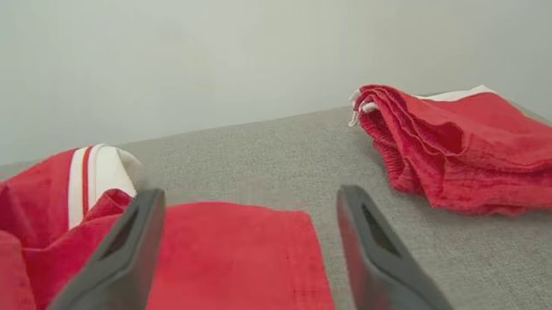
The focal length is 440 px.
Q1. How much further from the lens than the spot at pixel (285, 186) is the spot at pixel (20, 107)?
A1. 26.9 centimeters

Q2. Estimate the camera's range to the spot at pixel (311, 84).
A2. 63.2 centimeters

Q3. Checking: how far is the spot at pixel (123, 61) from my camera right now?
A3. 59.0 centimeters

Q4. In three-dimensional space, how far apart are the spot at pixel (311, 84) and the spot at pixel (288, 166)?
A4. 29.9 centimeters

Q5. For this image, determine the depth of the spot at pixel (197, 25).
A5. 58.3 centimeters

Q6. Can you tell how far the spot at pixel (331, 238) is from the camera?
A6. 26.6 centimeters

